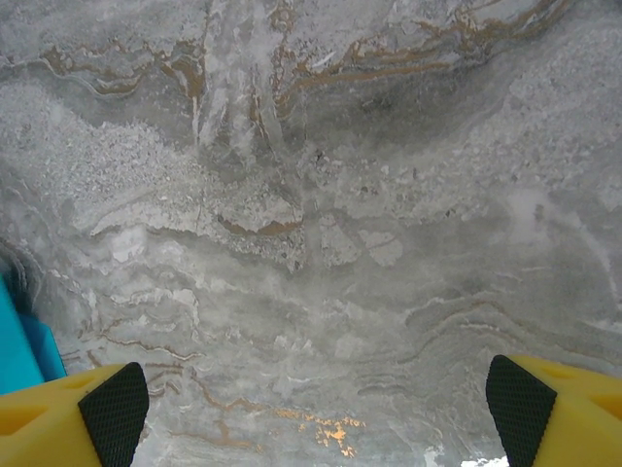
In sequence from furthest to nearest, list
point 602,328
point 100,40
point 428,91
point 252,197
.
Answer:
point 100,40 → point 252,197 → point 428,91 → point 602,328

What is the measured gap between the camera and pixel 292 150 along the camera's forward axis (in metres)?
0.152

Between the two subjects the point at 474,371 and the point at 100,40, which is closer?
the point at 474,371

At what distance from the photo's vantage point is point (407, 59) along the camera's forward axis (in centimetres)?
13.5

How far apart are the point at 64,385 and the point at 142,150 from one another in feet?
0.432

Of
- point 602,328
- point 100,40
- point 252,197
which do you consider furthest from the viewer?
point 100,40

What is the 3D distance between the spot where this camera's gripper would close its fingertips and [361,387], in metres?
0.051

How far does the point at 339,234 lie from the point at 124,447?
0.091 metres

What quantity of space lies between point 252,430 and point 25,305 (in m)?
0.157

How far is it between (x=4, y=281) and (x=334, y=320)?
0.208 m

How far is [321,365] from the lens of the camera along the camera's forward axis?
14.3 centimetres

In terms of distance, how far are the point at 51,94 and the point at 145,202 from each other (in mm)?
98

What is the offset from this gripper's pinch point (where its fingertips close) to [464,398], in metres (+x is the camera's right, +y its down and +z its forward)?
(0.049, 0.018, 0.030)

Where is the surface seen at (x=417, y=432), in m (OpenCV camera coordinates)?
(0.036, 0.068, 0.128)

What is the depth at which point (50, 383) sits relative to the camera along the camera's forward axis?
0.080 meters

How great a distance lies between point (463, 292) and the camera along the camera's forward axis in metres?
0.125

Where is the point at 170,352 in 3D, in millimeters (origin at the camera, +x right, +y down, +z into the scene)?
(-64, 54, 172)

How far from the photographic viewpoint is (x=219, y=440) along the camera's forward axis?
6.28 inches

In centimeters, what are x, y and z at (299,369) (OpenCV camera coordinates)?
(-0.5, 5.2, 14.6)

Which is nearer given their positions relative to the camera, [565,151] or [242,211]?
[565,151]

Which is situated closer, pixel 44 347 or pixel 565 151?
pixel 565 151

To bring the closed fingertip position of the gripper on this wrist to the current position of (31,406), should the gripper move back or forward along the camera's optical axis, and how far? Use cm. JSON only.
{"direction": "back", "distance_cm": 2.2}

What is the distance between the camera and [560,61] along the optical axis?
0.382 ft

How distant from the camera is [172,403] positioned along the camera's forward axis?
0.170 m

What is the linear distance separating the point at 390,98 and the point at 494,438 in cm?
11.9

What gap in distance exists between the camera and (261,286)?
0.507ft

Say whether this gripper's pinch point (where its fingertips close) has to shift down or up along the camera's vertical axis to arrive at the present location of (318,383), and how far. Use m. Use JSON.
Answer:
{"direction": "down", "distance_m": 0.021}
